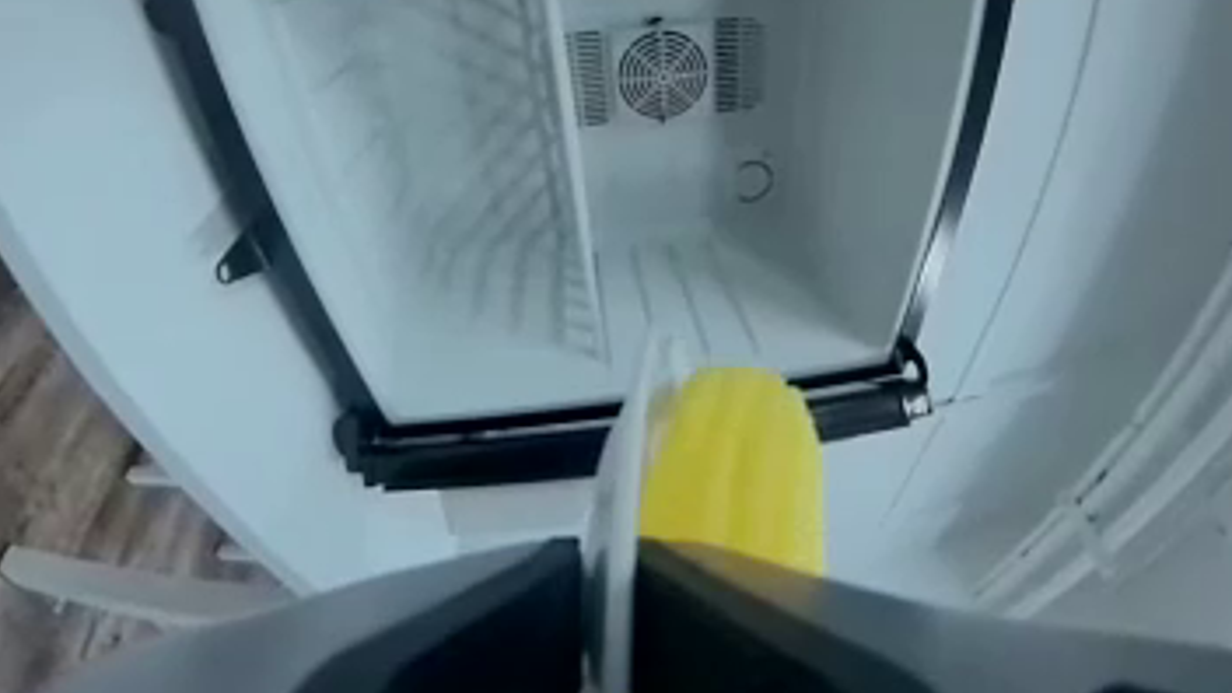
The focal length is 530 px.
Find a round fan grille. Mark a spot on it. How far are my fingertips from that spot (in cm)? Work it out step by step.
Where the fingertips would meet: at (645, 526), depth ≈ 11.0 cm
Round fan grille: at (663, 68), depth ≈ 43.9 cm
Forward = object depth - fingertip depth = 43.9 - 11.0 = 32.9 cm
Right of the fingertips ≈ 3.9 cm
Down from the fingertips ≈ -24.2 cm
Distance = √(forward² + right² + down²) = √(32.9² + 3.9² + (-24.2)²) = 41.0 cm
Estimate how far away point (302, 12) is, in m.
0.290
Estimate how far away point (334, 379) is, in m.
0.390
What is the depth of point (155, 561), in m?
0.779
